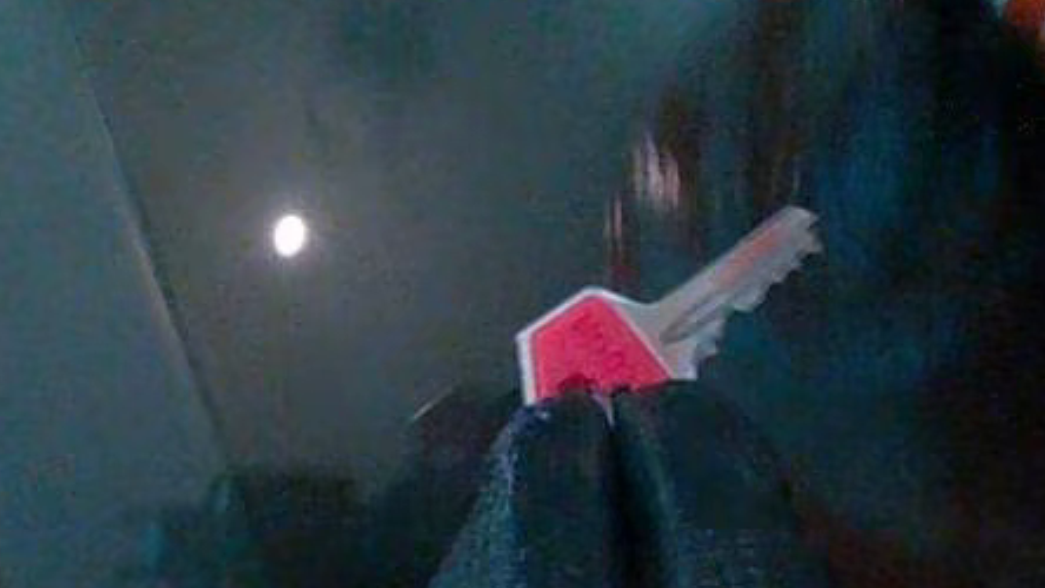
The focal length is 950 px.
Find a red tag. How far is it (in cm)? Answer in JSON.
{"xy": [587, 346], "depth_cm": 12.0}
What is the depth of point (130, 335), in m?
0.15
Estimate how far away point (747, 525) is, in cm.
7.0
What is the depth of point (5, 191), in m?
0.16
